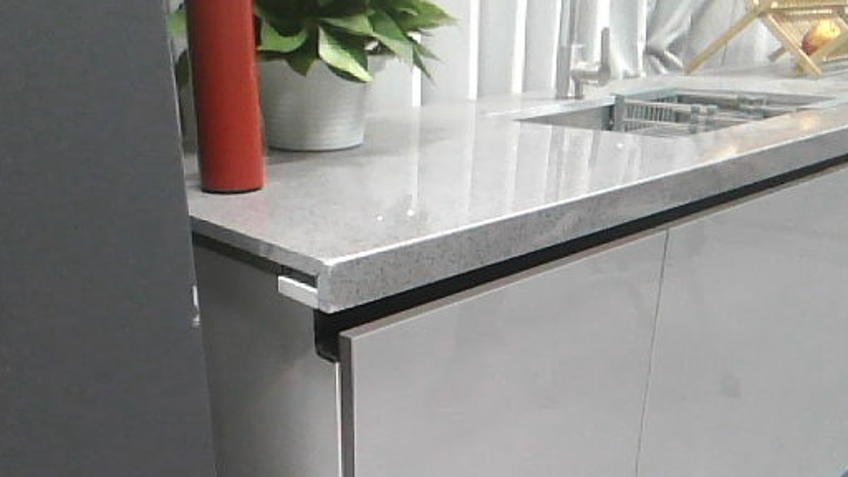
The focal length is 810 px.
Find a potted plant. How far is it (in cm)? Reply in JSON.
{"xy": [320, 48], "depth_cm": 96.1}
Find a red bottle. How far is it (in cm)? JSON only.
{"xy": [224, 81], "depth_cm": 82.5}
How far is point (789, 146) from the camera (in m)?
1.072
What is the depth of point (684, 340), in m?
1.117
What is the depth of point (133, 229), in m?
0.497
